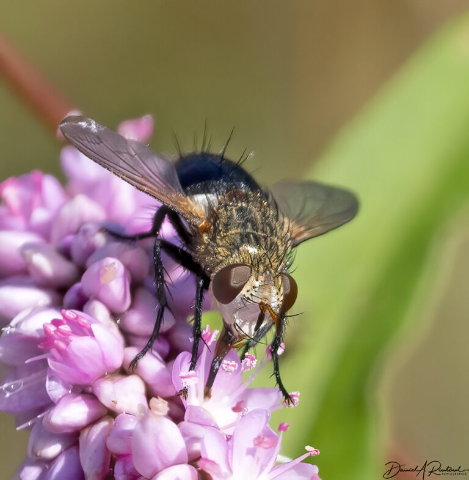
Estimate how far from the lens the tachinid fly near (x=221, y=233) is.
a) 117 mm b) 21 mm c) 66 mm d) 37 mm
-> d
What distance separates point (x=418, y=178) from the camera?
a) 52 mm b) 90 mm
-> a
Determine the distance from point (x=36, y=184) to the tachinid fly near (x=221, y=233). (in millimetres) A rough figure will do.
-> 11 mm
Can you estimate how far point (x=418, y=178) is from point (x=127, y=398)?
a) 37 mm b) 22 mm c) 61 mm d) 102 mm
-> b
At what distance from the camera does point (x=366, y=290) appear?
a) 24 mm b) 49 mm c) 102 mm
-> b
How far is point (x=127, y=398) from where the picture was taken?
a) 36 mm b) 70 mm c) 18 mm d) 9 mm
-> a
